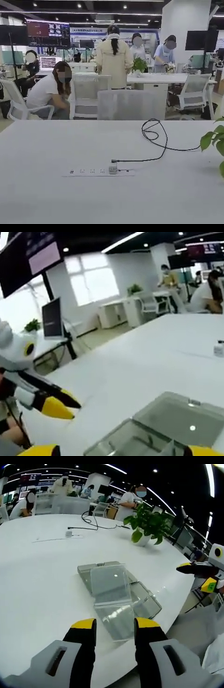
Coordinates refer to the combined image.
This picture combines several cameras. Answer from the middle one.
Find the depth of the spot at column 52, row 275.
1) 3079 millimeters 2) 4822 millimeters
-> 2) 4822 millimeters
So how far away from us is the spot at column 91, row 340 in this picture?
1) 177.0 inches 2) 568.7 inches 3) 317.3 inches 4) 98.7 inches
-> 1) 177.0 inches
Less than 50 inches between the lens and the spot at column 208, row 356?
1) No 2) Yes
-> 2) Yes
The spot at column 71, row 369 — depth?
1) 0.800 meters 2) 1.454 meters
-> 1) 0.800 meters
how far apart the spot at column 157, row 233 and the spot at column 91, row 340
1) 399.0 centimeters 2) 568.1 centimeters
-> 1) 399.0 centimeters
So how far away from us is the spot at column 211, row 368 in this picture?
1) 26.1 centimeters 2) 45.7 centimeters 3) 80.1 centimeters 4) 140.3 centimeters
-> 2) 45.7 centimeters
